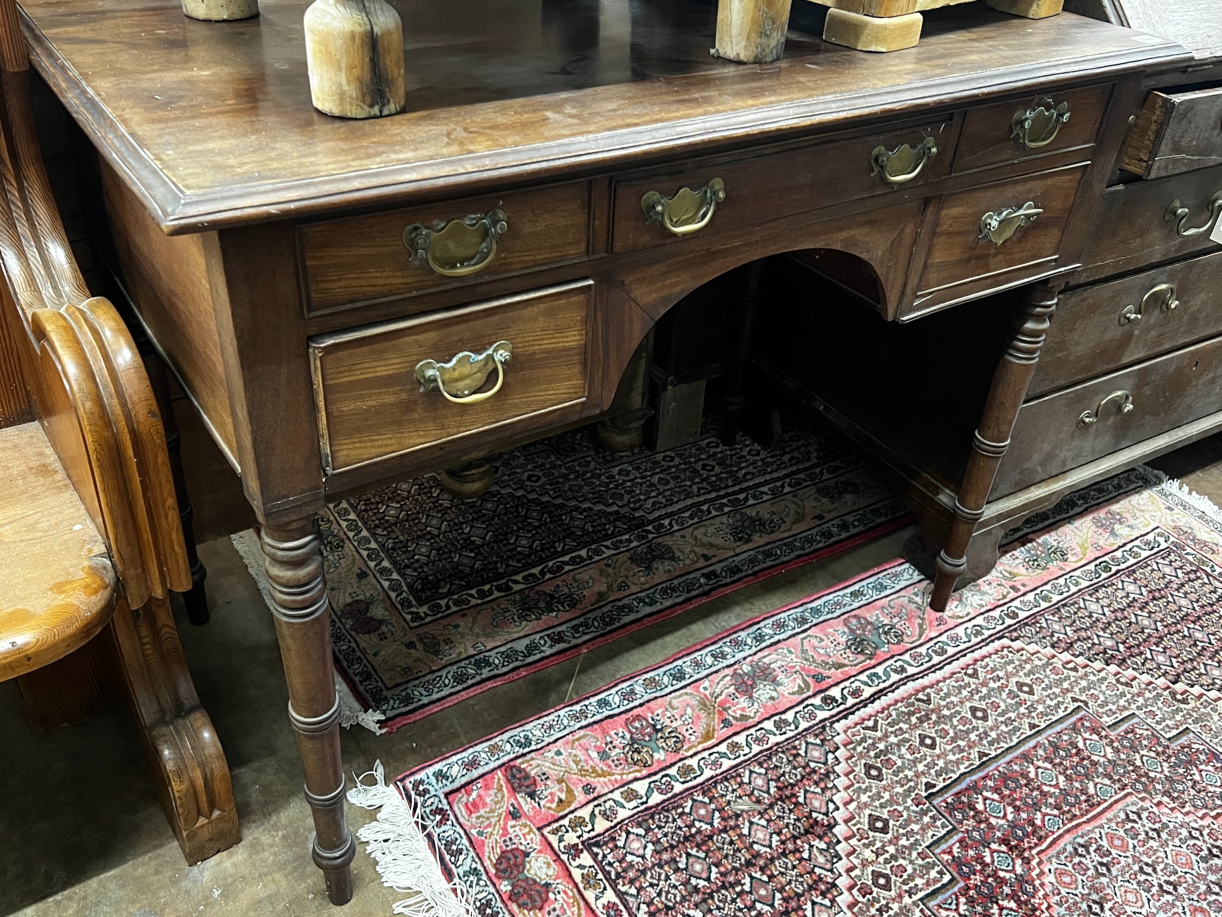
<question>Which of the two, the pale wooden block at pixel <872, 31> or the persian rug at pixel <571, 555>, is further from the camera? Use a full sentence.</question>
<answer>As for the pale wooden block at pixel <872, 31> and the persian rug at pixel <571, 555>, the farther away is the persian rug.</answer>
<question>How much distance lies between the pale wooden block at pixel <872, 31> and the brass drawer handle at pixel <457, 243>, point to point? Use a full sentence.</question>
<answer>The straight-line distance between the pale wooden block at pixel <872, 31> and the brass drawer handle at pixel <457, 243> is 0.64 m.</answer>
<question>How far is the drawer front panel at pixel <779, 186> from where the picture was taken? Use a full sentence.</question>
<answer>Judging by eye, the drawer front panel at pixel <779, 186> is 1.66 m from the camera.</answer>
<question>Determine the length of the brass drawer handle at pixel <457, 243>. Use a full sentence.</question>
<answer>The longest visible dimension of the brass drawer handle at pixel <457, 243> is 0.10 m.</answer>
